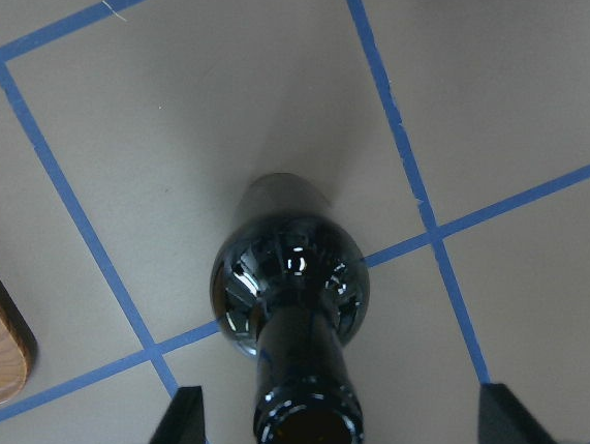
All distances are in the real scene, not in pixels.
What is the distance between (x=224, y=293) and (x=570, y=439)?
15.12 inches

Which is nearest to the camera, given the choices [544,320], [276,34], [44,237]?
[276,34]

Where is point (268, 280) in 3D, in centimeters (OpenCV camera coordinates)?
(-1.1, 2.4, 19.3)

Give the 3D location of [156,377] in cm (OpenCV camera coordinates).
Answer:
(-11.1, 12.5, 38.5)

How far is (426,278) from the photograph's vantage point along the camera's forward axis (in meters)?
0.377

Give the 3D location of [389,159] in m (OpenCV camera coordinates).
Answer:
(0.069, -0.046, 0.354)

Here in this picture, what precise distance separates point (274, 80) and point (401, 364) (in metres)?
0.246

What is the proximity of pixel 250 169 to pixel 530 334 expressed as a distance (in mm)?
266

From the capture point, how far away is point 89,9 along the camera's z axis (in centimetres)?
32.1

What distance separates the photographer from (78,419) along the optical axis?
0.391m

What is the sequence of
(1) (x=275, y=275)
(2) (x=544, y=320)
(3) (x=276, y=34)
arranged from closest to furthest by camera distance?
(1) (x=275, y=275) < (3) (x=276, y=34) < (2) (x=544, y=320)

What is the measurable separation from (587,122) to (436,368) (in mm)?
224

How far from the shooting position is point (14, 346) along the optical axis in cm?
36.0

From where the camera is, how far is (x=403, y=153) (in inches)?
13.90

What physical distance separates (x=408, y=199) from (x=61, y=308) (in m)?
0.277

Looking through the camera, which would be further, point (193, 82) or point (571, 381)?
point (571, 381)

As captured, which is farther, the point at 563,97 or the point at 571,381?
the point at 571,381

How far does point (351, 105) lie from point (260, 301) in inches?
7.85

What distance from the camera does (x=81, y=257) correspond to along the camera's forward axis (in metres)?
0.359

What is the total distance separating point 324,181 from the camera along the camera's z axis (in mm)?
355

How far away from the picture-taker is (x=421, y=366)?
15.54 inches

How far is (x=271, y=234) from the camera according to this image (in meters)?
0.205

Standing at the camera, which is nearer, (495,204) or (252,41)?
(252,41)
